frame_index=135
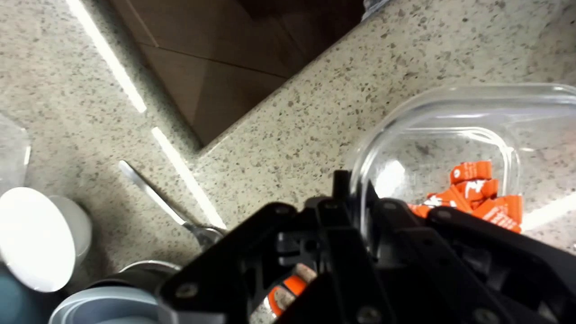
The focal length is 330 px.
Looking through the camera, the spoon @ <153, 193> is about thirty-nine centimetres away.
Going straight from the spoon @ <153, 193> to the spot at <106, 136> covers ten centimetres.
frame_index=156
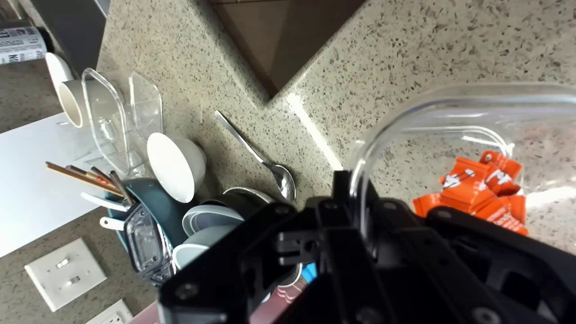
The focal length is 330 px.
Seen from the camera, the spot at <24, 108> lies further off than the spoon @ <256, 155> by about thirty-three centimetres.
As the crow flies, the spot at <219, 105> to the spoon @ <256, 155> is ten centimetres.
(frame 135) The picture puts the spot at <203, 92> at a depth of fifty-two centimetres.
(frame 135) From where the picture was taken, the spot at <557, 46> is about twenty-five centimetres away.
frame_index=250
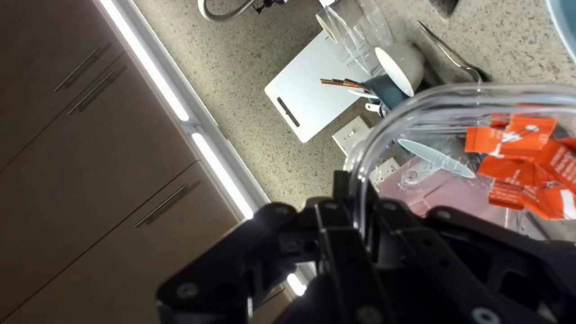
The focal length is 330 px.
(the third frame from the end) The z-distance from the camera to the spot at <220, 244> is ten centimetres.
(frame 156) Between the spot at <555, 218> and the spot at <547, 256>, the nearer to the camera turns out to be the spot at <547, 256>.
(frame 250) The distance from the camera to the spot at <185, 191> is eighty-eight centimetres.
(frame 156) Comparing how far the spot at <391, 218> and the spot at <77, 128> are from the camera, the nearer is the spot at <391, 218>.
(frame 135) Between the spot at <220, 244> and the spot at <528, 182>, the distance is twenty-seven centimetres.
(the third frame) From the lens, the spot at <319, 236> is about eleven centimetres away.
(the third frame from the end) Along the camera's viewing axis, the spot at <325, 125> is thirty-one centimetres out.
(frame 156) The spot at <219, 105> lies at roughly fifty centimetres from the camera.
